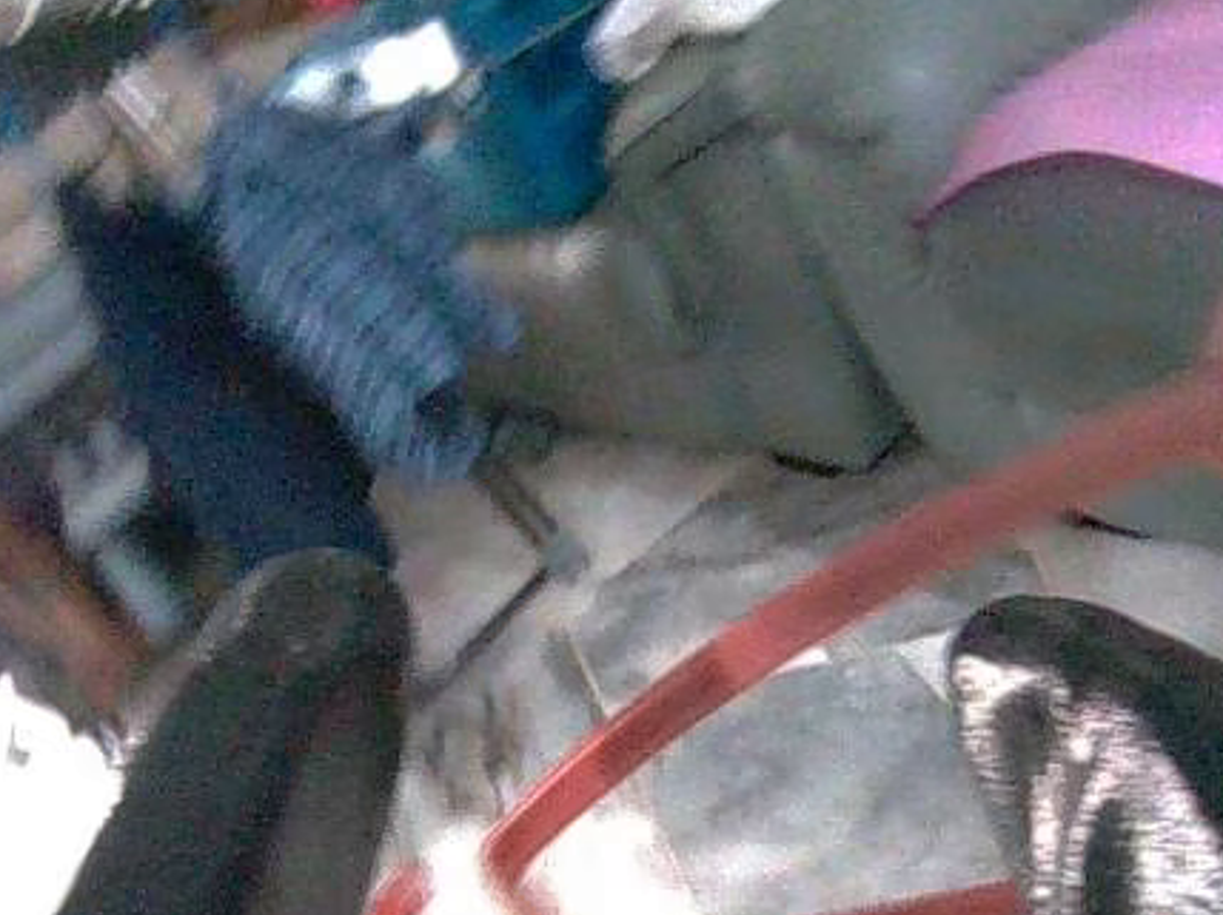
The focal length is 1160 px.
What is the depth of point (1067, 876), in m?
0.079
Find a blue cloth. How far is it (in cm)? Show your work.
Location: (334, 240)
Edges: (262, 104), (465, 470)
Span in pixels = sqrt((465 - 262)**2 + (470 - 104)**2) = 419 px
Actual span ~ 32.8 cm
Depth = focal length * actual span / span in pixels = 1160 * 32.8 / 419 = 90.8 cm
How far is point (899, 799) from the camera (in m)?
1.027
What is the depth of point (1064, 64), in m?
0.898
